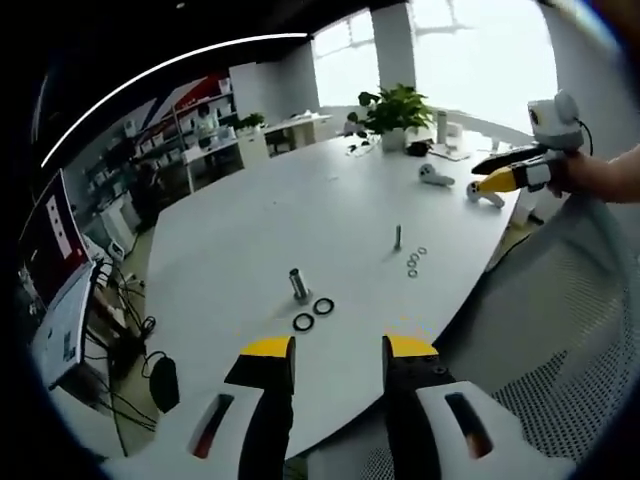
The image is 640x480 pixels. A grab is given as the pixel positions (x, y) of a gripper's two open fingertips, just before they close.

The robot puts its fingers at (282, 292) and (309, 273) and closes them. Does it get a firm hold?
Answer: Yes

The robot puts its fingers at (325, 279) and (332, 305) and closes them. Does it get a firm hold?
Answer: No

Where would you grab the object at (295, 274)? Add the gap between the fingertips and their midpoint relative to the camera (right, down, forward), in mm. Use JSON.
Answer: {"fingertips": [[281, 289], [316, 279]], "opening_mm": 58, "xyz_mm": [-61, 66, 334]}

